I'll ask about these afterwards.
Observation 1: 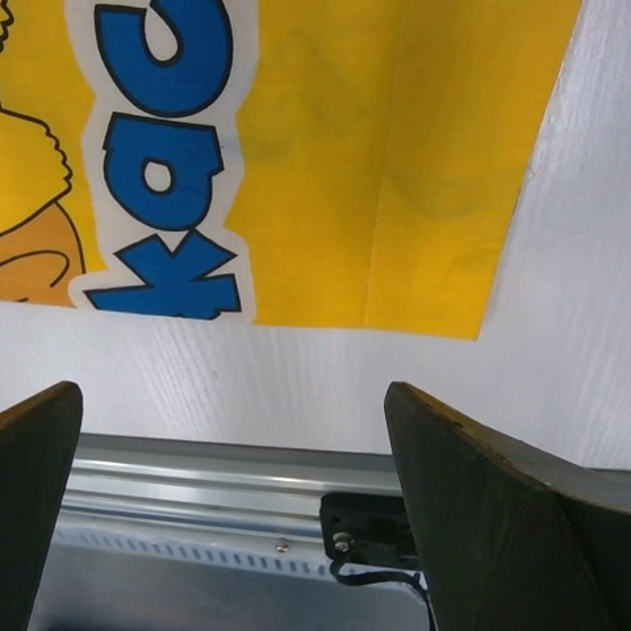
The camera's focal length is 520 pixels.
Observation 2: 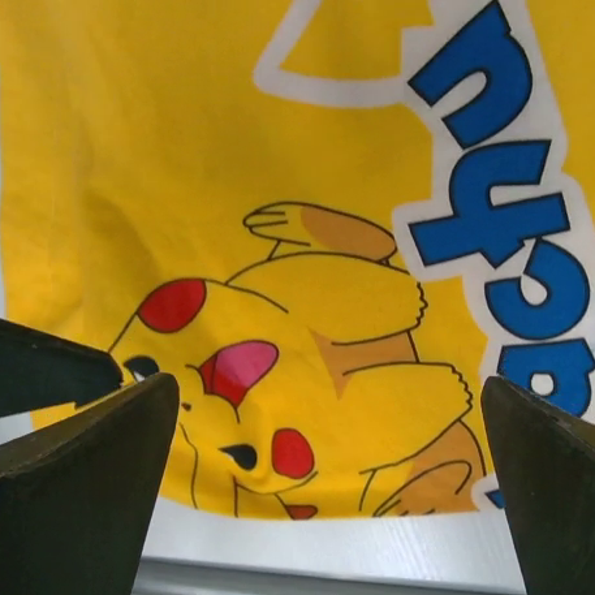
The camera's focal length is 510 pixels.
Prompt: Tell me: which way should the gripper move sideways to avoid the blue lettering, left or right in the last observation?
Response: left

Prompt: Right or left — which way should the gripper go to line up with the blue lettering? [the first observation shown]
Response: left

